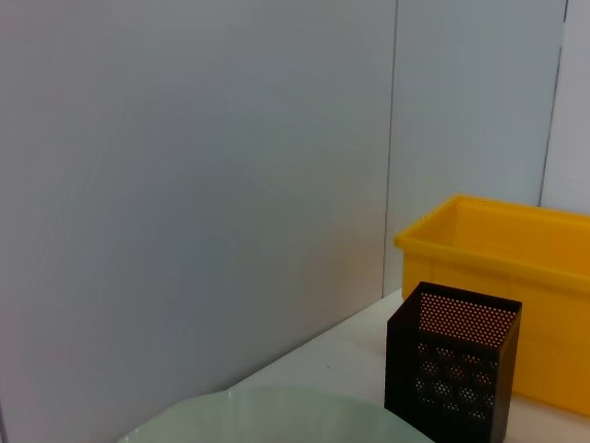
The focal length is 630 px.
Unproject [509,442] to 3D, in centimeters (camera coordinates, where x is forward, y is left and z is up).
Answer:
(46.8, -15.7, -16.3)

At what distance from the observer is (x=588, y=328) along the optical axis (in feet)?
1.522

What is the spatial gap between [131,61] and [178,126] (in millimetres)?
56

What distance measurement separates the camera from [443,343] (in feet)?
1.307

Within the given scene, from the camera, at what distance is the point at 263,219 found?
0.520 metres

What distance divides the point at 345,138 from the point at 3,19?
1.032ft

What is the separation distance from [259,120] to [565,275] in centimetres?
25.4

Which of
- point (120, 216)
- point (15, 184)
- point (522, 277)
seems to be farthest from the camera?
point (522, 277)

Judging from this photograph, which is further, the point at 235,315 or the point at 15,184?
the point at 235,315

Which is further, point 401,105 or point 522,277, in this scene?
point 401,105

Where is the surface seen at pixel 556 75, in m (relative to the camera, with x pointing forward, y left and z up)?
(0.908, -0.370, 0.207)

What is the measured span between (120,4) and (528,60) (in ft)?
1.986

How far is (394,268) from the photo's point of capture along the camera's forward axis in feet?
2.270

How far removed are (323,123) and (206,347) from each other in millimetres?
216

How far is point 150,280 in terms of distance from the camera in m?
0.449

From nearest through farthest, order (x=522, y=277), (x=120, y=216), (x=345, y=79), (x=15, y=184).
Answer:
(x=15, y=184) < (x=120, y=216) < (x=522, y=277) < (x=345, y=79)

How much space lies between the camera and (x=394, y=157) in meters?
0.643

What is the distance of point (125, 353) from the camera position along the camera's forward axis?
1.465ft

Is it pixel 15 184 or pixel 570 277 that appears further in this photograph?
pixel 570 277

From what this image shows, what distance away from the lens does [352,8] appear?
54.6 centimetres

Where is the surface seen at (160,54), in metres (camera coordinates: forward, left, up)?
(0.414, 0.089, 0.110)

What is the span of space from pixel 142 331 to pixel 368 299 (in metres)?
0.283

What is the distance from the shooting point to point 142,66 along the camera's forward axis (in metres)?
0.406
